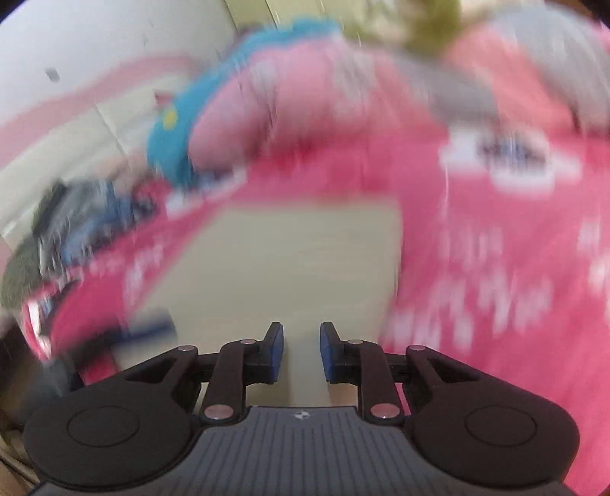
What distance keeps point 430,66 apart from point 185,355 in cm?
53.3

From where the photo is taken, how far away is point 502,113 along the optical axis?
361 millimetres

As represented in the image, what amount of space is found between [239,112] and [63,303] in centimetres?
53.2

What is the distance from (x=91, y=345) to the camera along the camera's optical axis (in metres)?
0.184

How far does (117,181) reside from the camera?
29.42 inches

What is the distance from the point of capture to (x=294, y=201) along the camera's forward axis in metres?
0.400

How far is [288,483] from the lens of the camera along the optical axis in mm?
37

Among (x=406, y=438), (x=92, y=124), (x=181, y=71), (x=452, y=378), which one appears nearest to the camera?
(x=406, y=438)

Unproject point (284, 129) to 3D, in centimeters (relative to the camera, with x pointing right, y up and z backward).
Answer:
(-3.6, 26.8, -53.0)

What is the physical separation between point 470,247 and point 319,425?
229 mm

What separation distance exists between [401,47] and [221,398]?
55.5 centimetres

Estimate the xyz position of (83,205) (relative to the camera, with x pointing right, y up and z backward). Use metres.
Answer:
(-0.547, 0.141, -0.547)

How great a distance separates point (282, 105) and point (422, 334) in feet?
1.586

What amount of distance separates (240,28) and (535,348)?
2.566 meters

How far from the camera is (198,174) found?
639 millimetres

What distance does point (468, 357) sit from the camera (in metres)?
0.153

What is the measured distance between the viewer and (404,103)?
1.399 ft

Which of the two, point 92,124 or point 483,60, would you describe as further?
point 92,124

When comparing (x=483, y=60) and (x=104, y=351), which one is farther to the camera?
(x=483, y=60)

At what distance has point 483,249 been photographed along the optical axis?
0.704 feet

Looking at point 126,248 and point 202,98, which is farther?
point 202,98

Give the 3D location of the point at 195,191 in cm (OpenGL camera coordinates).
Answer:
(-23.8, 15.7, -58.7)

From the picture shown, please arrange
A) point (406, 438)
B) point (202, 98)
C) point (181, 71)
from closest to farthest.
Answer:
point (406, 438) < point (202, 98) < point (181, 71)
